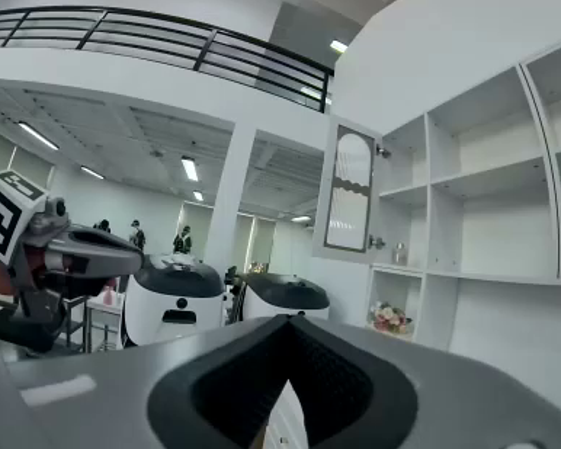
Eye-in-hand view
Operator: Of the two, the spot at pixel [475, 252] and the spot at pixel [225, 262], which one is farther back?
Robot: That would be the spot at pixel [225, 262].
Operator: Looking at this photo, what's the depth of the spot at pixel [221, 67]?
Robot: Roughly 2.04 m.
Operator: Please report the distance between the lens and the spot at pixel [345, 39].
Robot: About 2.83 m.
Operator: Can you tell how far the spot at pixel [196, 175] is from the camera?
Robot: Maybe 3.66 m.
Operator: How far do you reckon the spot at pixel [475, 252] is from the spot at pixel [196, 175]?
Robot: Roughly 3.85 m.
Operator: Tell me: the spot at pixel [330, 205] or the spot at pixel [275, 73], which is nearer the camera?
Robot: The spot at pixel [330, 205] is closest.
